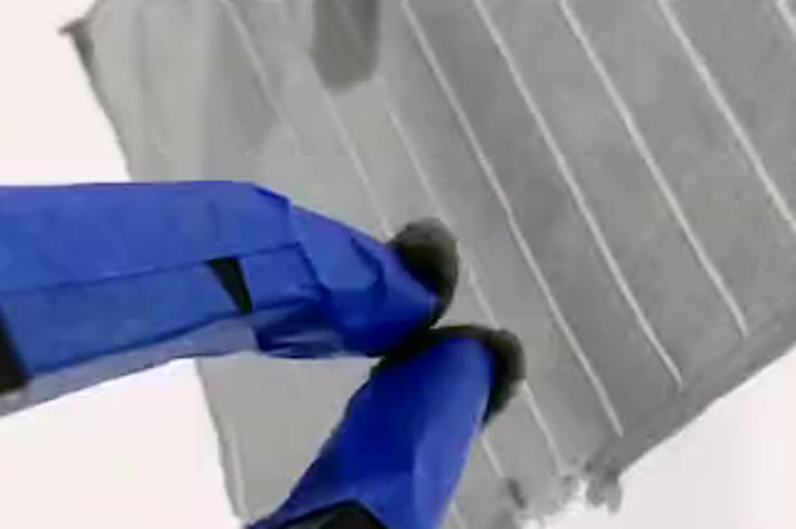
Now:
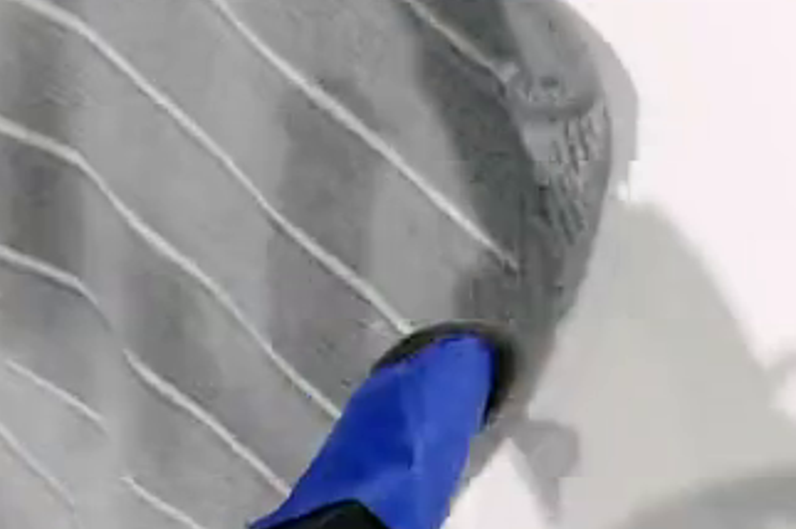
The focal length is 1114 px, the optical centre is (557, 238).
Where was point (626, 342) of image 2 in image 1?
out of view
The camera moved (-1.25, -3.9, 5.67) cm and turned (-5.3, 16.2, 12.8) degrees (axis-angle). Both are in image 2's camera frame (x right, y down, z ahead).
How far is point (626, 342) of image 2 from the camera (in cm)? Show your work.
In image 1: out of view, so can't triangulate
Depth by eye ≈ 17.5 cm
